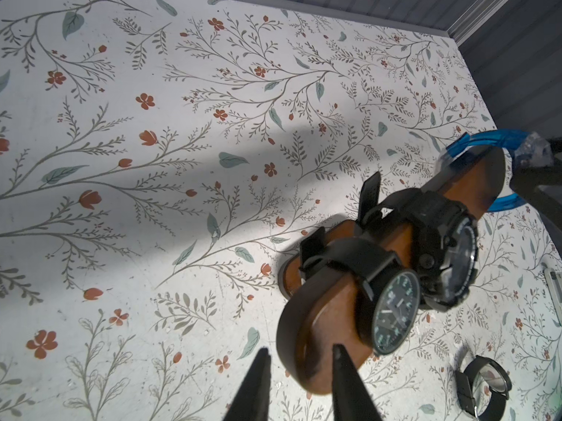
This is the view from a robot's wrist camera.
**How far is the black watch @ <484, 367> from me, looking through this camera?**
13.0 in

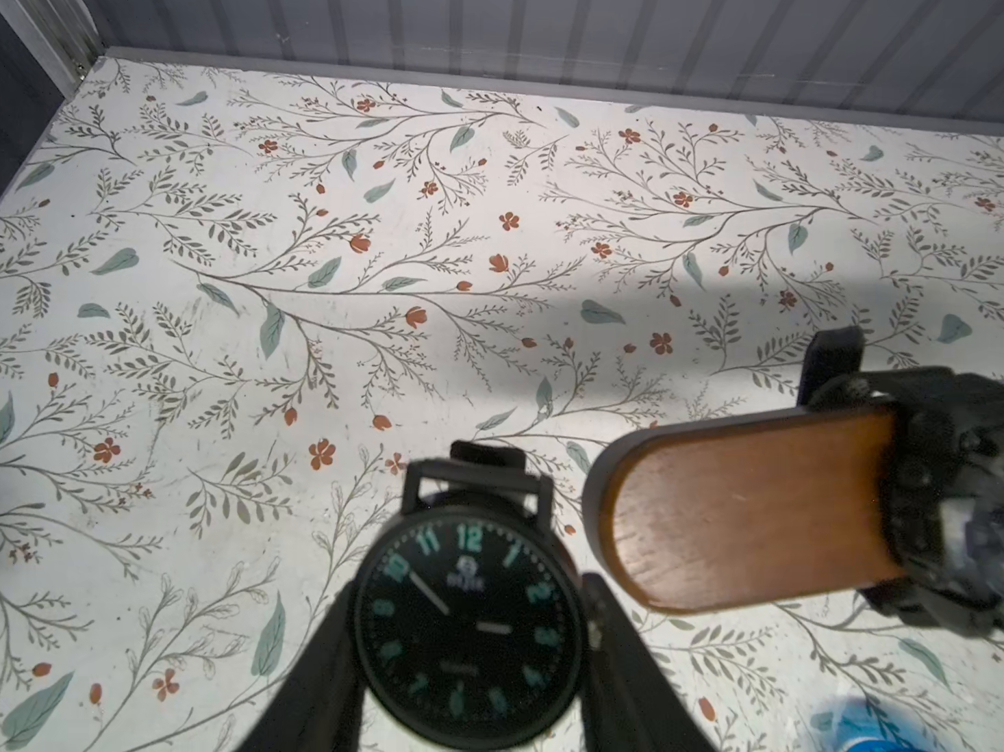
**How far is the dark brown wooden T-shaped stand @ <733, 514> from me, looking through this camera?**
4.8 in

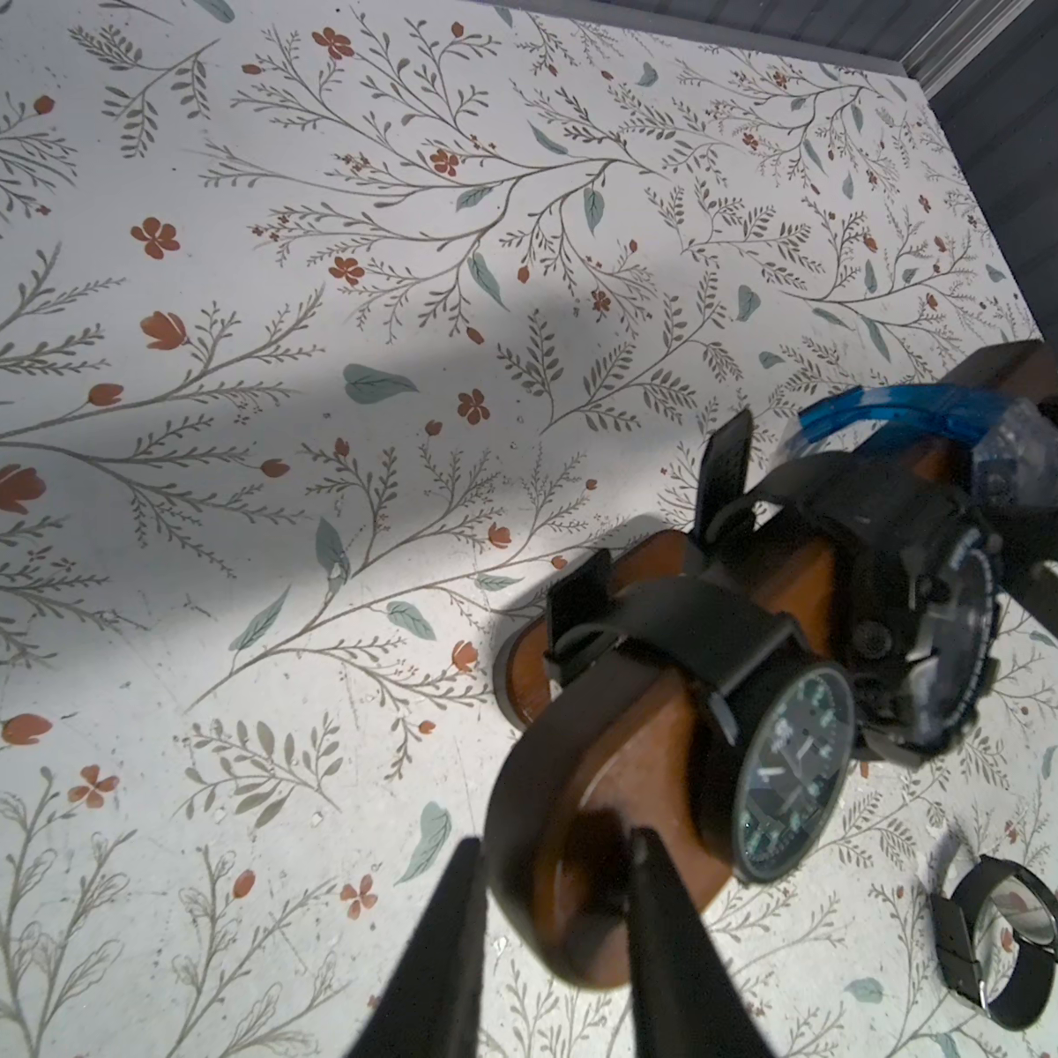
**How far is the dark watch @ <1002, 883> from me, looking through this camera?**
12.3 in

